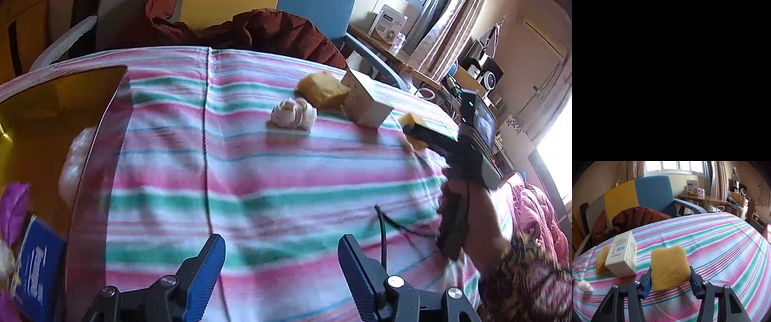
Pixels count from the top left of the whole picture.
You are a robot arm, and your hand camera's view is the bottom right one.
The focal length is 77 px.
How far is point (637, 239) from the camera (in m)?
0.23
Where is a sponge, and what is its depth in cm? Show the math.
Location: (669, 267)
Edges: (651, 271), (688, 264)
Span in the image = √((688 - 651)² + (271 - 264)²) = 38 px
Physical span ≈ 5.2 cm
Depth = focal length · physical span / span in the image = 77 · 5.2 / 38 = 10.5 cm
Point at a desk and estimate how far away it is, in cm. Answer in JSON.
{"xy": [715, 247], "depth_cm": 17.2}
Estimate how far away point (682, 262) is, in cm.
10.6
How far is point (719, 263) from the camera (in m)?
0.14
